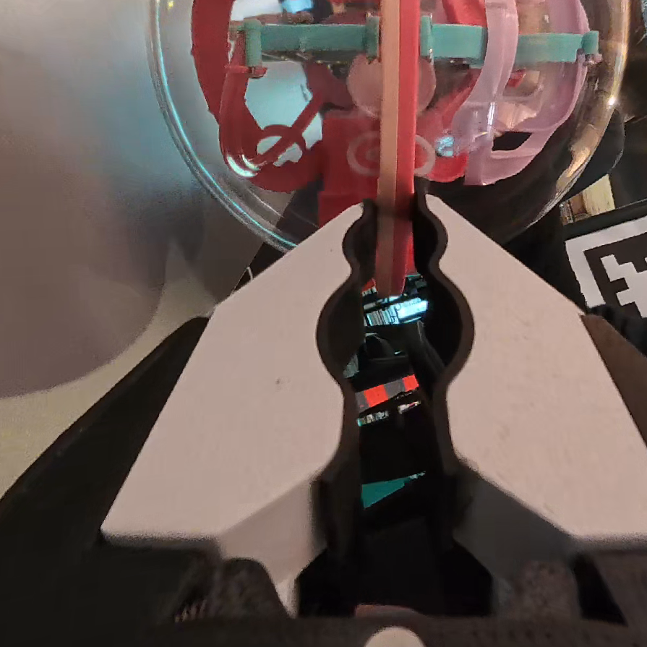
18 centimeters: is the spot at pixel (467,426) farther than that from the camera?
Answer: No
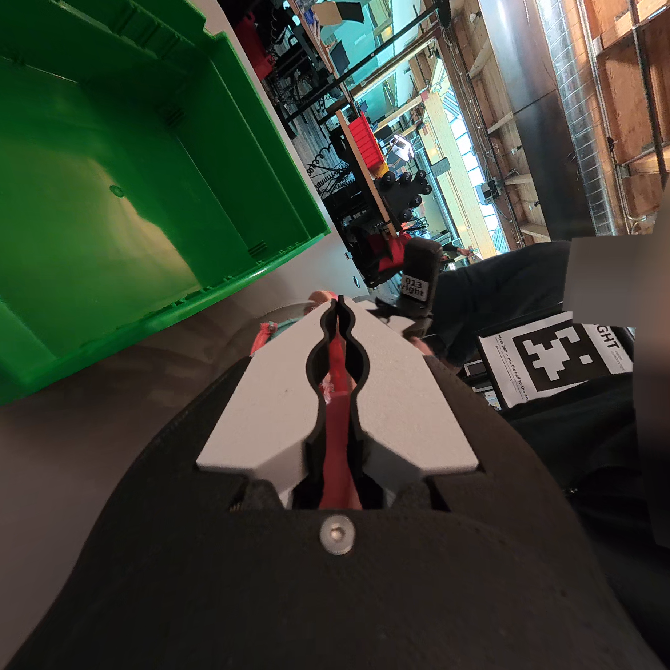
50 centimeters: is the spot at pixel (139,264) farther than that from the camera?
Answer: No
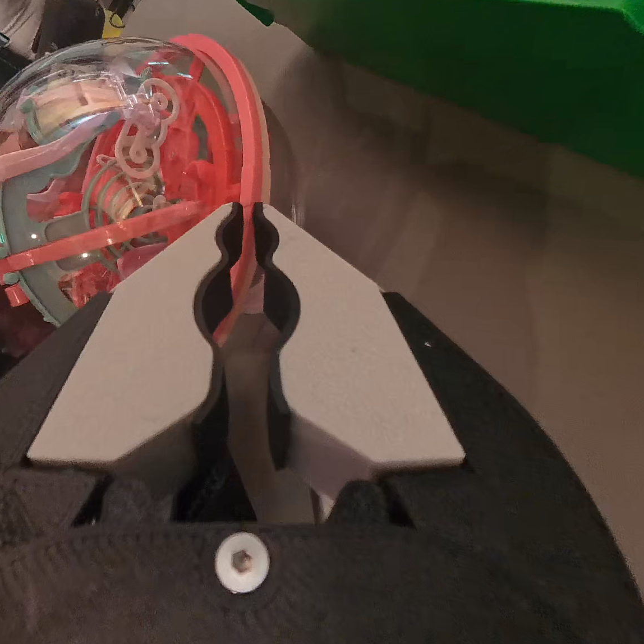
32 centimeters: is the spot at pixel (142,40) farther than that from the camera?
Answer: No
